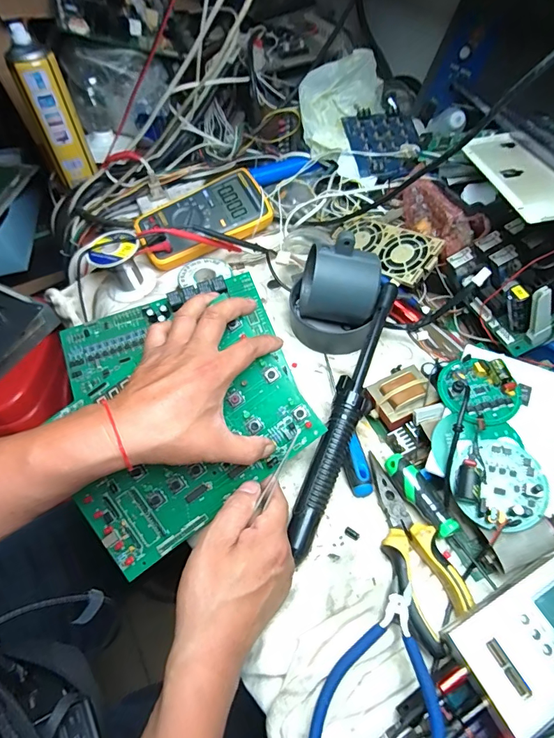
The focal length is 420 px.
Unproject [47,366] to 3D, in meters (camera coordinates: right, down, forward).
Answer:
(-0.442, -0.004, 0.800)

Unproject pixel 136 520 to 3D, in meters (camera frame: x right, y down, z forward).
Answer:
(-0.124, 0.134, 0.368)

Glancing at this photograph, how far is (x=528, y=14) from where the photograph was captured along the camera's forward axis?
0.498 meters

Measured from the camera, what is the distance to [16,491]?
0.891 feet

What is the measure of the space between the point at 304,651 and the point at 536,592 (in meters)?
0.171

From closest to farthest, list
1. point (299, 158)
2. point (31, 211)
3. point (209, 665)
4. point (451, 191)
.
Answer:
point (209, 665), point (451, 191), point (299, 158), point (31, 211)

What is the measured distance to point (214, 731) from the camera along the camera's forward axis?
0.832ft

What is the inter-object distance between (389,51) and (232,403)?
0.677 metres

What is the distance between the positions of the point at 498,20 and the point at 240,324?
0.524m

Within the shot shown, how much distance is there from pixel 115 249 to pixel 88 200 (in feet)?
0.734

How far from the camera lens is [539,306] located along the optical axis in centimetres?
37.6

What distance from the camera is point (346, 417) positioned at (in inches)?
15.34

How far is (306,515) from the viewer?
13.84 inches

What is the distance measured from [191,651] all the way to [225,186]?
529 millimetres

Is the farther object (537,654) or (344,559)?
(344,559)

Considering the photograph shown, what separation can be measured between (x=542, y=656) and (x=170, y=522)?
0.291 m

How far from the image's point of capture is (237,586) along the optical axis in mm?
278

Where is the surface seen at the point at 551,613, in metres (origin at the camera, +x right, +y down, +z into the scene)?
(0.189, 0.169, 0.287)

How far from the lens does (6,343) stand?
2.256 ft

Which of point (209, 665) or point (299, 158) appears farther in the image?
point (299, 158)

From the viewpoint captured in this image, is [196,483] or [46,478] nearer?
[46,478]

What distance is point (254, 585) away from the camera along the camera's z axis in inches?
11.13

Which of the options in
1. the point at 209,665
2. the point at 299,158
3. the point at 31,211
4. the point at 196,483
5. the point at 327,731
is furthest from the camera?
the point at 31,211
